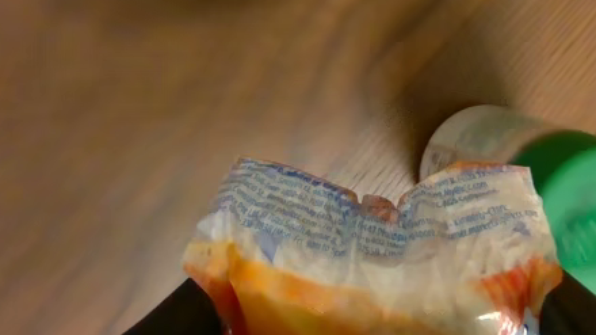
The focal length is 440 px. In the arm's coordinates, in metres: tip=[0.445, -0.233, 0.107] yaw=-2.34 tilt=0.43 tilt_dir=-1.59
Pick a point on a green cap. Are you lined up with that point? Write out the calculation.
Green cap: pixel (593, 175)
Spot straight below the gripper: (364, 272)
Offset right in the image ≈ 0.095 m
Offset up in the image ≈ 0.004 m
Image right, in the arm's axes = (cos(yaw), sin(yaw)) = (cos(-2.34), sin(-2.34)) = (-0.696, -0.718)
Image up, in the arm's axes = (-sin(yaw), cos(yaw)) = (0.718, -0.696)
Move = offset right * image right + offset up * image up = 0.095 * (-0.696, -0.718) + 0.004 * (0.718, -0.696) = (-0.063, -0.071) m
Target = tip + move = (0.445, -0.233) + (-0.063, -0.071) = (0.382, -0.304) m
Distance to move = sqrt((-0.063)^2 + (-0.071)^2) = 0.095 m
Lined up (within 0.02 m)? 0.095 >= 0.02, so no
